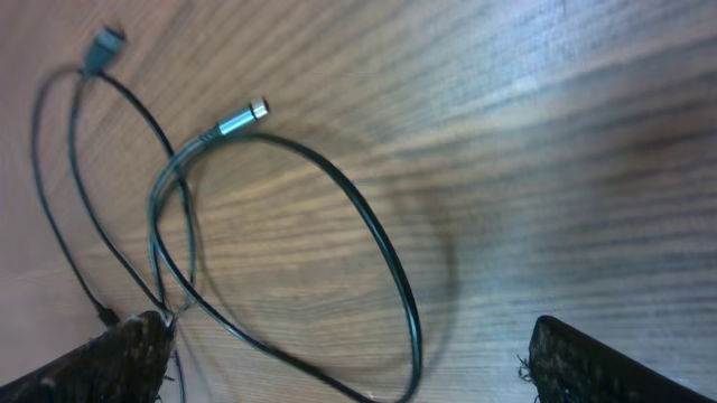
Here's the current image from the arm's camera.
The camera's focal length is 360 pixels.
- Does the surface at 658,261 appear closer to the camera than the surface at 369,80 in this picture?
(A) Yes
(B) No
- (A)
- Does the surface at 328,337 appear closer to the camera than the surface at 452,216 in this picture?
(A) Yes
(B) No
- (B)
- Does the surface at 328,150 appear closer to the camera than the surface at 644,160 in this picture?
(A) Yes
(B) No
- (B)
- Estimate, in the real 3D scene, the distance from the surface at 328,150 to the surface at 328,337.
(A) 25 mm
(B) 12 mm
(C) 115 mm
(D) 54 mm
- (C)
- How far does the surface at 658,261 sit from the surface at 604,357?
(A) 43 mm
(B) 151 mm
(C) 80 mm
- (C)
- Judge whether the surface at 604,357 lies more than 200 mm away from the camera.
(A) No
(B) Yes
- (A)
- I'm wondering how far the surface at 452,216 is from the surface at 644,160.
(A) 288 mm
(B) 112 mm
(C) 180 mm
(D) 70 mm
- (D)
